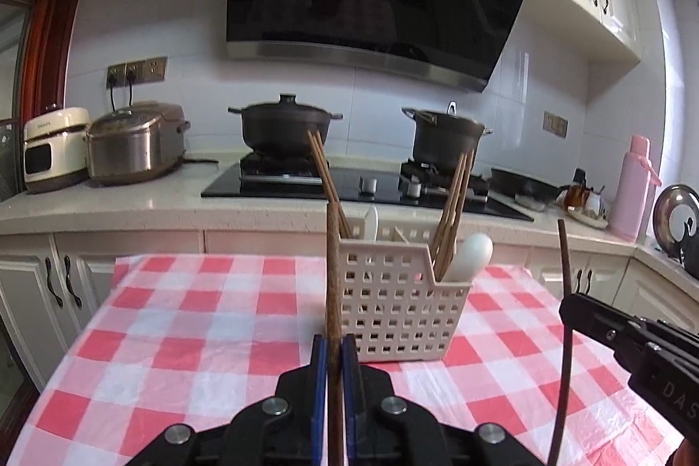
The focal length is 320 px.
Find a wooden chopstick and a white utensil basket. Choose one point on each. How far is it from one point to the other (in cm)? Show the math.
Wooden chopstick: at (317, 151), depth ~ 32.2 cm
White utensil basket: at (402, 315), depth ~ 31.3 cm
Gap across the image ~ 19.3 cm
Depth gap = 32.2 - 31.3 = 0.9 cm
Straight-line distance = sqrt(gap across the image**2 + depth gap**2) = sqrt(19.3**2 + 0.9**2) = 19.3 cm
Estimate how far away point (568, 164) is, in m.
1.195
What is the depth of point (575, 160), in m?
1.186
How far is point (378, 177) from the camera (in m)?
0.898
